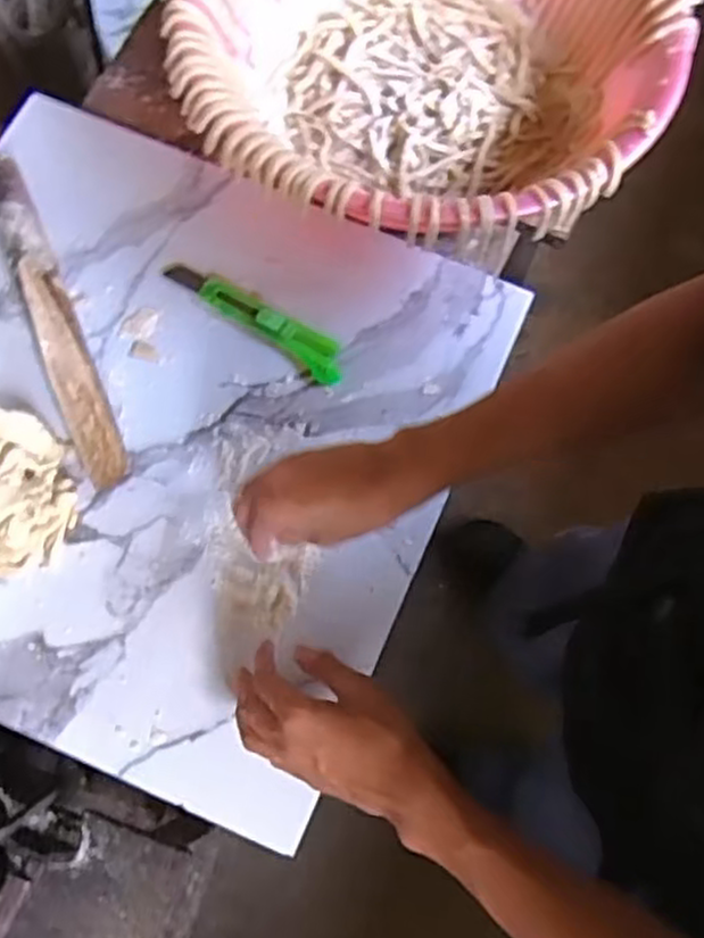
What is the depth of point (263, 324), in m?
0.689
